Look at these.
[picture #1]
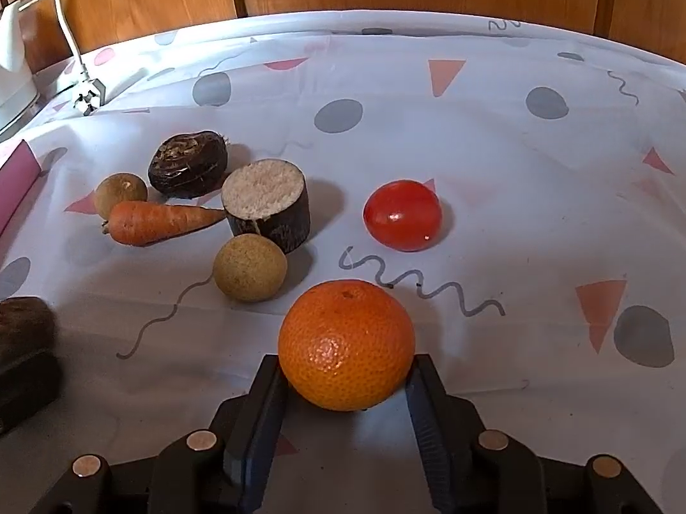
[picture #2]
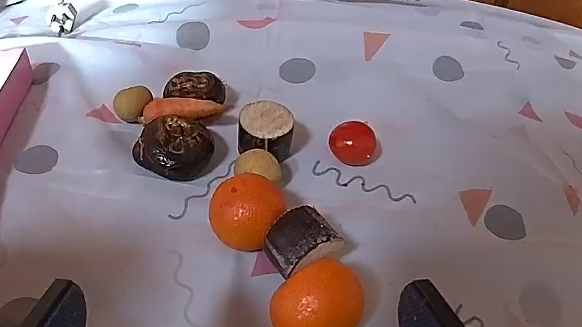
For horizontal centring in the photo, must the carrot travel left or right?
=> right
